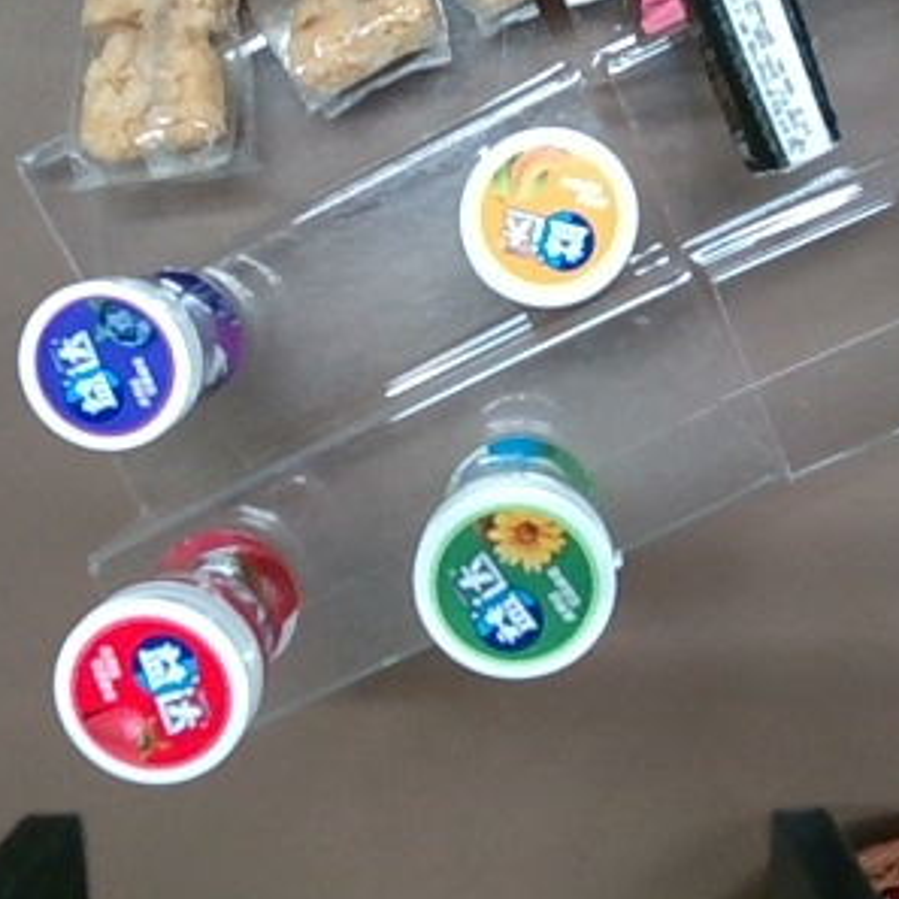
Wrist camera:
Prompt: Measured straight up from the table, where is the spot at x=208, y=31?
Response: 3.5 cm

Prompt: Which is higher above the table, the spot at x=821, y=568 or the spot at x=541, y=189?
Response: the spot at x=541, y=189

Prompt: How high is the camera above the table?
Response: 53.4 cm

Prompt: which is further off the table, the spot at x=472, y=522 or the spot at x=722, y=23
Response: the spot at x=472, y=522

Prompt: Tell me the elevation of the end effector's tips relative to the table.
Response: 39.0 cm

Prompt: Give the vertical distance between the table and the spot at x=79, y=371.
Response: 17.1 cm

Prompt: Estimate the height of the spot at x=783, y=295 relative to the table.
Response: 0.0 cm

